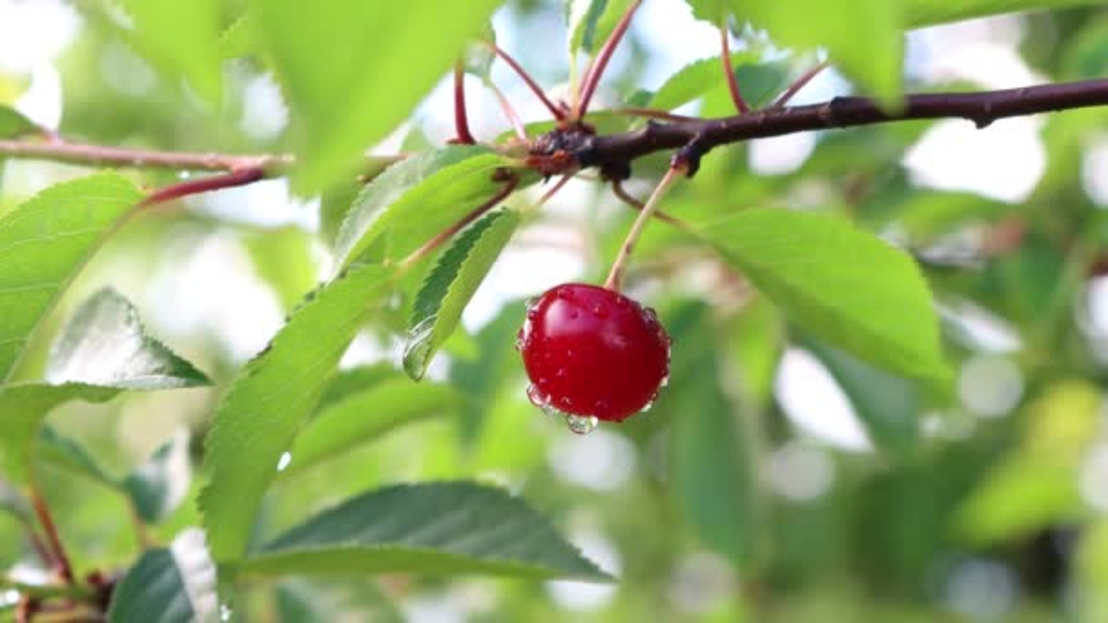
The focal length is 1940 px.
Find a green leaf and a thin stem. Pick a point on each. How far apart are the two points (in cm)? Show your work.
Green leaf: pixel (423, 538), depth ≈ 29.0 cm
Thin stem: pixel (203, 186), depth ≈ 25.6 cm
Difference across the image ≈ 5.7 cm
Depth difference = 29.0 - 25.6 = 3.4 cm
Straight-line distance = √(difference across the image² + depth difference²) = √(5.7² + 3.4²) = 6.6 cm
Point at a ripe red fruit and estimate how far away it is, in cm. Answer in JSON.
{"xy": [593, 352], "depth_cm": 25.2}
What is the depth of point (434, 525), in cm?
29.3
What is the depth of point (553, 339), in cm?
25.4
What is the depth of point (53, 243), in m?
0.248
